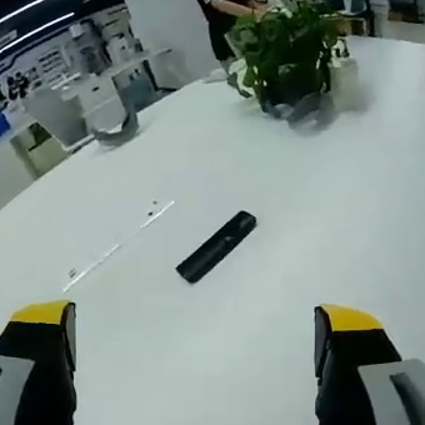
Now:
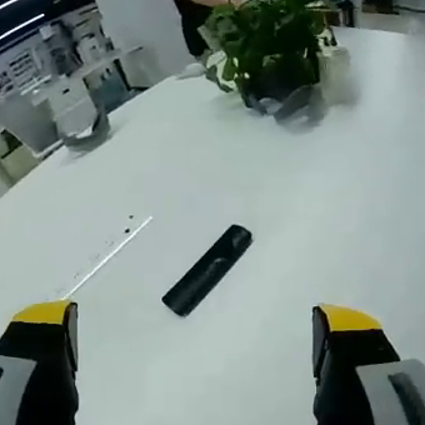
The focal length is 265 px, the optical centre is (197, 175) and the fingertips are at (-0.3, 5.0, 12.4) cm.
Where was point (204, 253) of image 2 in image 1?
[216, 231]
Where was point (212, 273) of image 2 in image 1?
[222, 247]
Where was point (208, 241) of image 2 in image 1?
[219, 224]
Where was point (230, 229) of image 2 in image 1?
[238, 214]
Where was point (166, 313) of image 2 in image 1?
[178, 282]
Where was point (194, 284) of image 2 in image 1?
[206, 255]
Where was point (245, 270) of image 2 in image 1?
[250, 252]
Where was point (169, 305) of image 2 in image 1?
[182, 274]
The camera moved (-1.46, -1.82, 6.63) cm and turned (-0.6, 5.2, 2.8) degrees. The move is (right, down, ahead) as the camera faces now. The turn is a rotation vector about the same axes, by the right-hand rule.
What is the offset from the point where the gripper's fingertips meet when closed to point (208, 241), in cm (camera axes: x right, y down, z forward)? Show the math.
Match in image 1: (219, 224)
Lens distortion: small
Corrected for the turn = (219, 224) rotated by (0.6, -5.2, -2.8) degrees = (197, 220)
Parallax in y = 220 - 241 = -21 px
Pixels from centre = 220 - 175 = 45 px
Depth = (focal length * move down - pixels from centre * move ahead) / parallax = (265 * (-1.82) - 45 * 6.63) / (-21) = (-482.3 - 298.35) / (-21) = -780.65 / (-21) = 37.2 cm
Right of the camera: about 1.5 cm
Down from the camera: about 9.6 cm
Offset = (right, down, depth) - fingertips = (1.5, 9.6, 37.2) - (-0.3, 5.0, 12.4) = (1.8, 4.6, 24.8) cm
If I closed now, would that point be between the fingertips? no
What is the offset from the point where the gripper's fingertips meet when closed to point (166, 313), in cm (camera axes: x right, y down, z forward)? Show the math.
Match in image 1: (178, 282)
Lens distortion: too large to triangulate
Estimated depth: about 30.7 cm
Right of the camera: about -3.9 cm
Down from the camera: about 17.8 cm
Offset = (right, down, depth) - fingertips = (-3.9, 17.8, 30.7) - (-0.3, 5.0, 12.4) = (-3.6, 12.8, 18.3) cm
If I closed now, would that point be between the fingertips? no
